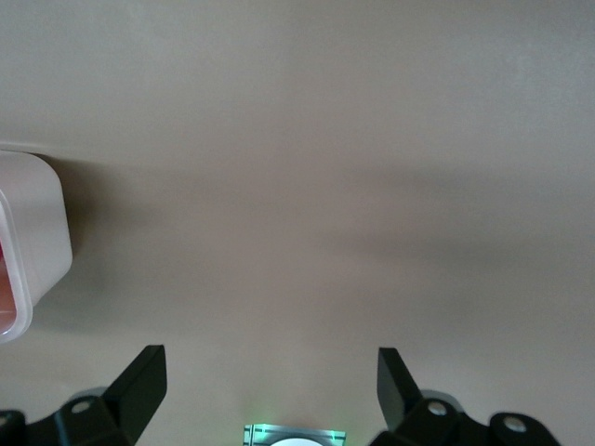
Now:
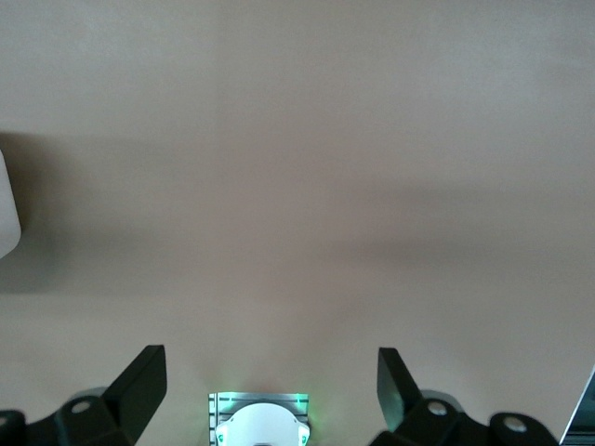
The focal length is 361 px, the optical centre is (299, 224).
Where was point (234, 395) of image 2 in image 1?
[270, 427]
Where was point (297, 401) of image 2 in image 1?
[333, 437]
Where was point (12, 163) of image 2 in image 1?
[68, 191]
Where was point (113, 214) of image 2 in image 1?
[164, 245]
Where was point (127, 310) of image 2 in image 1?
[170, 339]
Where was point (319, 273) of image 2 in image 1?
[369, 315]
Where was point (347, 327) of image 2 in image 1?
hidden
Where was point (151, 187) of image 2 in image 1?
[204, 221]
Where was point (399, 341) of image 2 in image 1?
[445, 386]
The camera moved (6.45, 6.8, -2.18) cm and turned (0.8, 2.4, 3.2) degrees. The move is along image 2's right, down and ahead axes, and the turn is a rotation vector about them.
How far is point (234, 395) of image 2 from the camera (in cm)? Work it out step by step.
Match in image 1: (270, 427)
Lens distortion: small
Corrected for the turn = (270, 427) rotated by (-0.8, -2.4, -3.2) degrees = (266, 436)
Shift in y = 436 - 395 = 41 px
Pixels from centre = 436 - 224 = 212 px
Depth = (focal length · move down - pixels from centre · move ahead) / shift = (361 · 6.8 - 212 · (-2.18)) / 41 = (2454.8 - (-462.16)) / 41 = 2916.96 / 41 = 71.1 cm
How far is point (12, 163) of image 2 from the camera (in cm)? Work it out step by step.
Match in image 1: (68, 191)
Lens distortion: small
Corrected for the turn = (68, 191) rotated by (-0.8, -2.4, -3.2) degrees = (45, 209)
Shift in y = 209 - 163 = 46 px
Pixels from centre = 209 - 224 = -15 px
Depth = (focal length · move down - pixels from centre · move ahead) / shift = (361 · 6.8 - (-15) · (-2.18)) / 46 = (2454.8 - 32.7) / 46 = 2422.1 / 46 = 52.7 cm
